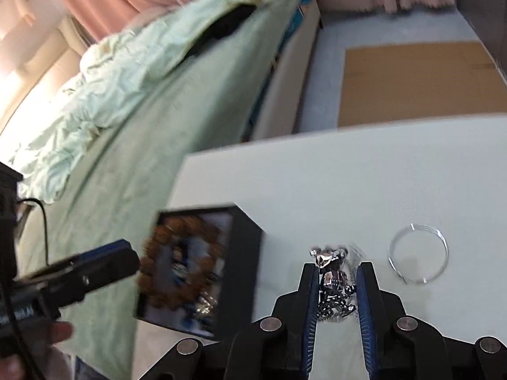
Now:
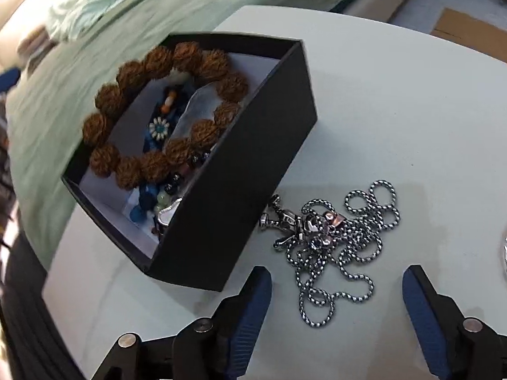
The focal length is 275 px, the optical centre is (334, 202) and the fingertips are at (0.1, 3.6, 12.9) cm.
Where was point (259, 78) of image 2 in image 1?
[223, 223]
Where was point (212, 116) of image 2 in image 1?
[207, 253]
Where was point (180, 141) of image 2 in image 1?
[195, 273]
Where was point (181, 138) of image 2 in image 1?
[195, 271]
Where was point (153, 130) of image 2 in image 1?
[177, 272]
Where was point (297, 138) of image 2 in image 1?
[255, 250]
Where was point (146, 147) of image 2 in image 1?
[177, 283]
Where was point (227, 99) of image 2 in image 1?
[210, 242]
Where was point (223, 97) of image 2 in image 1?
[208, 241]
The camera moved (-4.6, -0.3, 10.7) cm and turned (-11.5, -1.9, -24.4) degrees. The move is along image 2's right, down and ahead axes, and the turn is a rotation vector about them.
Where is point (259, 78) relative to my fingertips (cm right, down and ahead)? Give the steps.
Same point in image 1: (223, 223)
Lens distortion: too large to triangulate
Depth: about 13.9 cm
Right of the camera: about -4.3 cm
Down from the camera: about -7.0 cm
Offset = (right, down, depth) - fingertips = (-4.3, -7.0, 13.9) - (0.1, 3.6, 12.9) = (-4.4, -10.6, 1.0) cm
Between the fingers? no
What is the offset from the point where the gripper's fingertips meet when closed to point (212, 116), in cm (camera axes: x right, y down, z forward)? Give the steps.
Same point in image 1: (207, 253)
Lens distortion: too large to triangulate
Depth: about 14.5 cm
Right of the camera: about -7.2 cm
Down from the camera: about -5.1 cm
Offset = (right, down, depth) - fingertips = (-7.2, -5.1, 14.5) - (0.1, 3.6, 12.9) = (-7.3, -8.7, 1.6) cm
Between the fingers? no
